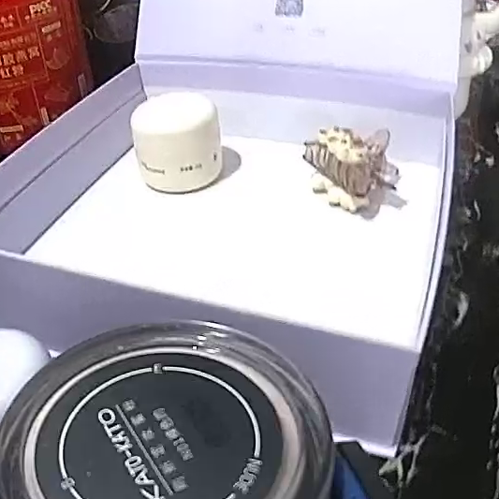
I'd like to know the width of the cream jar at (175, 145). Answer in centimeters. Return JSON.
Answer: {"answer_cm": 5.3}
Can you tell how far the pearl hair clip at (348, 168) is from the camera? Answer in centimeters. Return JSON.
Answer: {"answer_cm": 29.4}
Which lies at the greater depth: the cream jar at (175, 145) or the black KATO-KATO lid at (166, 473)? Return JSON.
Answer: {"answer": "cream jar"}
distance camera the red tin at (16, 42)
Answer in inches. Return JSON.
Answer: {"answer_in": 14.2}
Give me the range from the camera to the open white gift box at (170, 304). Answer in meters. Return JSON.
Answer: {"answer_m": 0.203}
